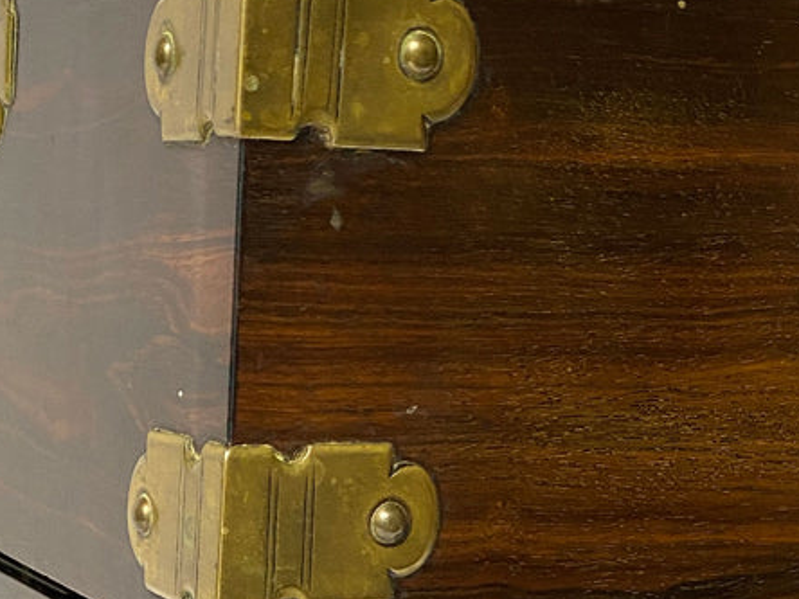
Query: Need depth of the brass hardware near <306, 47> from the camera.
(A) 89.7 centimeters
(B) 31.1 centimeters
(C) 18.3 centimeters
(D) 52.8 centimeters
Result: D
